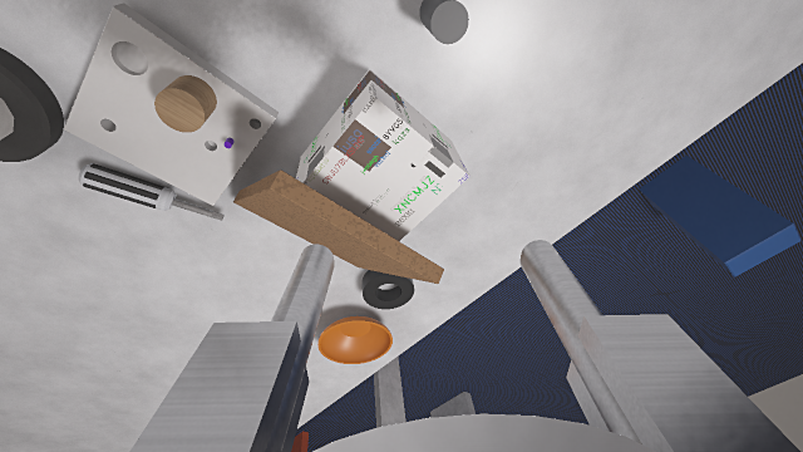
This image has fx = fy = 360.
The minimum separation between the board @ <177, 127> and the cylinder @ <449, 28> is 5.4 inches.
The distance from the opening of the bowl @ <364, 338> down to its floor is 1.0 inches.
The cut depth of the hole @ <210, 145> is 0.3 inches.
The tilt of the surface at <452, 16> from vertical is 90 degrees.
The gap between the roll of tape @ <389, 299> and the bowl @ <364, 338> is 0.7 inches.
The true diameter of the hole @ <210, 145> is 0.4 inches.
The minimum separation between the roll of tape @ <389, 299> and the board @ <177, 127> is 7.1 inches.
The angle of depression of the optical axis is 51 degrees.
